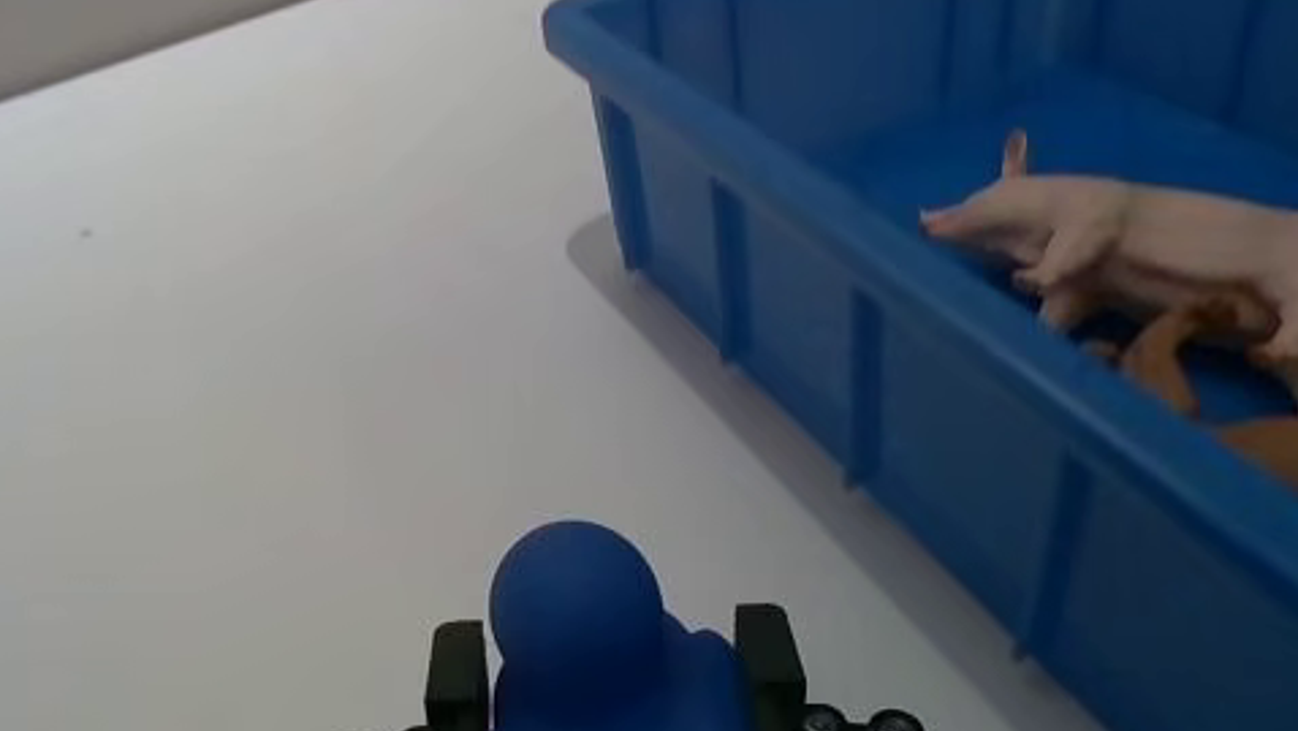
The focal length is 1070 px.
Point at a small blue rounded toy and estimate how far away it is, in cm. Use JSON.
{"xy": [604, 705], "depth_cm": 15.4}
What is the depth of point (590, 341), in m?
0.259
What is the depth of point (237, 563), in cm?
21.8
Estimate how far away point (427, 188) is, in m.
0.323
